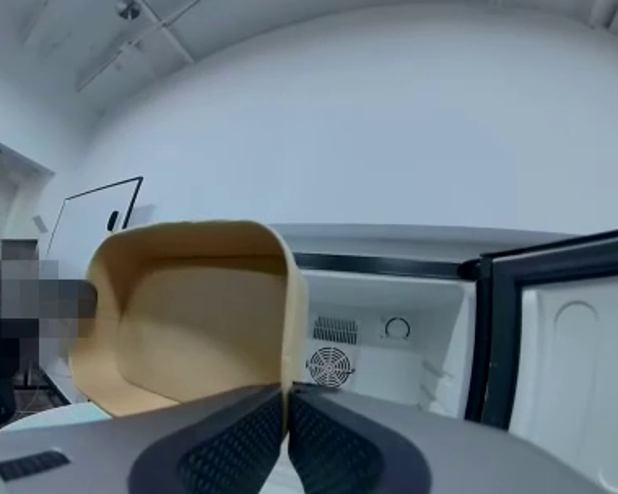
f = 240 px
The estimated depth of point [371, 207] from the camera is 83.1 centimeters.
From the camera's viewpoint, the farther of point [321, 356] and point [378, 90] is point [378, 90].
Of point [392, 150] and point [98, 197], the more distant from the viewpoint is point [98, 197].
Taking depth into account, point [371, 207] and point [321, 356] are 54.5 centimeters apart.
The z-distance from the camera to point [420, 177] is 81.2 centimeters.
